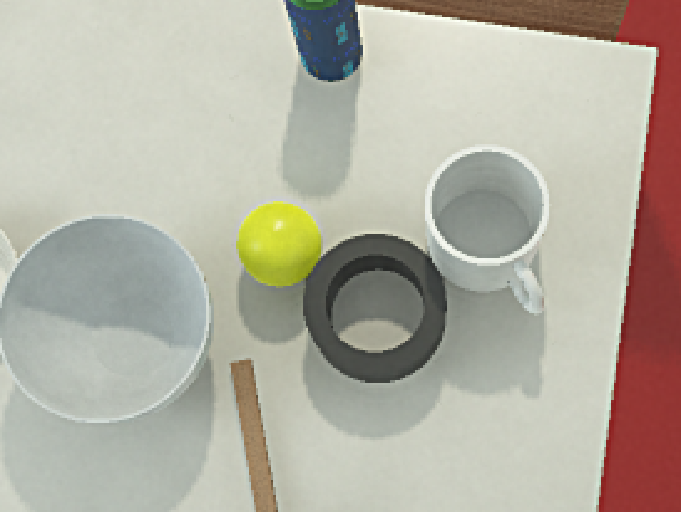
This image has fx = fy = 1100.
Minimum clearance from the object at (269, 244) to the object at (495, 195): 8.3 centimetres
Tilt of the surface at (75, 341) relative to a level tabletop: 38°
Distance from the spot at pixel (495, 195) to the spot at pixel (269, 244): 19.5 centimetres
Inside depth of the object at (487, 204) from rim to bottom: 8.9 centimetres
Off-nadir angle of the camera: 16°
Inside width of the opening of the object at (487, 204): 8.3 centimetres
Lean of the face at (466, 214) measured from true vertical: 90°
